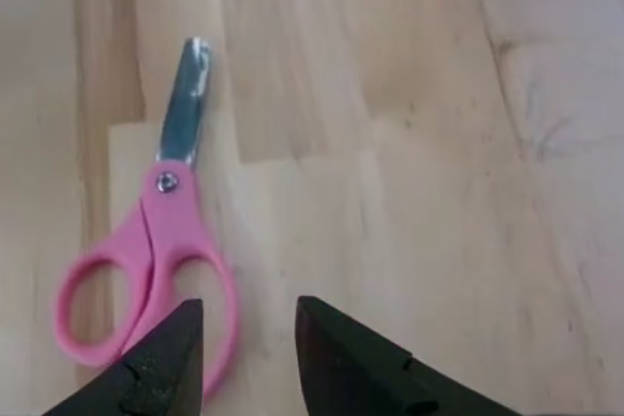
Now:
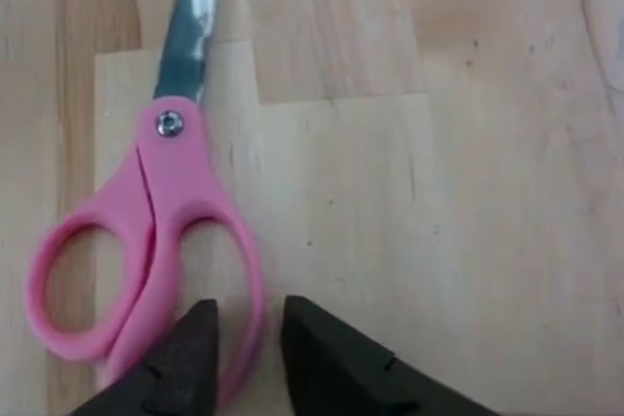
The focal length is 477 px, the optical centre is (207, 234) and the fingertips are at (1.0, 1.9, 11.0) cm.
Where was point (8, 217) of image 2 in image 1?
[41, 258]
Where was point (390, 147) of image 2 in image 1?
[343, 193]
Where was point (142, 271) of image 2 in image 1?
[143, 298]
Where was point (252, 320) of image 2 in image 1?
[226, 337]
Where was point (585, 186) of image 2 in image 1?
[502, 219]
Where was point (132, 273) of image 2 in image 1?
[135, 299]
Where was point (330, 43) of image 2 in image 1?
[296, 114]
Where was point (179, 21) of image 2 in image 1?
[175, 100]
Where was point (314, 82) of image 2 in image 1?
[283, 144]
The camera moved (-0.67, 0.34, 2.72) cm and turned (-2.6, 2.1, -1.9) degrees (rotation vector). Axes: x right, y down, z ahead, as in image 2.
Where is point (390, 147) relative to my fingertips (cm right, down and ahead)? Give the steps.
In image 1: (343, 193)
Lens distortion: small
Without the rotation = (343, 193) rotated by (2.6, -2.1, 1.9) degrees = (327, 176)
Disparity in x = 327 - 390 = -63 px
Pixels from centre = 327 - 207 = 120 px
Depth = (focal length * move right - pixels from centre * move ahead) / disparity = (477 * (-0.67) - 120 * 2.72) / (-63) = (-319.59 - 326.4) / (-63) = -645.99 / (-63) = 10.3 cm
Right of the camera = (x - centre x) * depth / focal length = (390 - 207) * 10.3 / 477 = 4.0 cm
Down from the camera = (y - centre y) * depth / focal length = (147 - 234) * 10.3 / 477 = -1.9 cm
Offset = (right, down, depth) - fingertips = (4.0, -1.9, 10.3) - (1.0, 1.9, 11.0) = (3.0, -3.8, -0.7) cm
Between the fingers? no
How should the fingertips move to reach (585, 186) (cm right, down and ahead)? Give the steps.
In image 1: (502, 219)
Lens distortion: small
Without the rotation = (502, 219) rotated by (2.6, -2.1, 1.9) degrees = (480, 207)
Disparity in x = 480 - 585 = -105 px
Pixels from centre = 480 - 207 = 273 px
Depth = (focal length * move right - pixels from centre * move ahead) / disparity = (477 * (-0.67) - 273 * 2.72) / (-105) = (-319.59 - 742.56) / (-105) = -1062.15 / (-105) = 10.1 cm
Right of the camera = (x - centre x) * depth / focal length = (585 - 207) * 10.1 / 477 = 8.0 cm
Down from the camera = (y - centre y) * depth / focal length = (186 - 234) * 10.1 / 477 = -1.0 cm
Offset = (right, down, depth) - fingertips = (8.0, -1.0, 10.1) - (1.0, 1.9, 11.0) = (7.0, -2.9, -0.9) cm
Between the fingers? no
